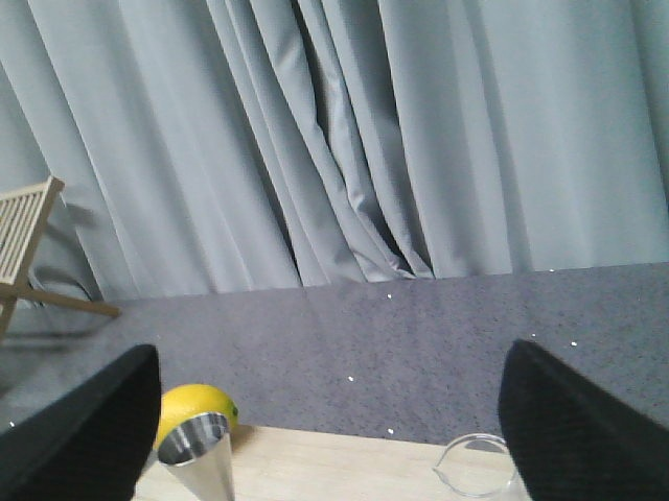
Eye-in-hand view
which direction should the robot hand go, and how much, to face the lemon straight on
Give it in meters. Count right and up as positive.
(-0.136, -0.235)

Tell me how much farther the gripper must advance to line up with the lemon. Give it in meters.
0.295

